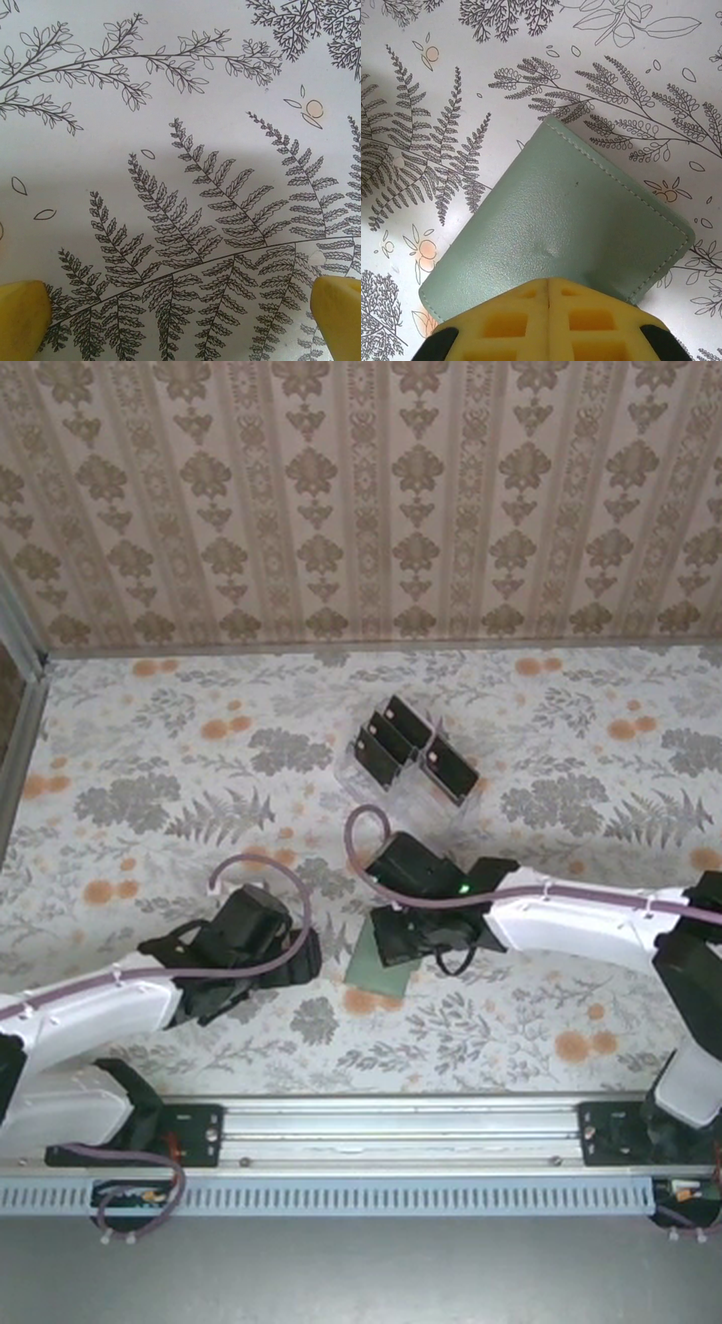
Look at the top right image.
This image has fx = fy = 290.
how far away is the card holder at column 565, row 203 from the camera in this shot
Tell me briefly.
Somewhere near 99 mm.
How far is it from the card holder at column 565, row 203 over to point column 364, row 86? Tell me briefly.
133 mm or so.
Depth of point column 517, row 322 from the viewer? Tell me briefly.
72 mm.
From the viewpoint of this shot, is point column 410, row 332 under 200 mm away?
Yes.
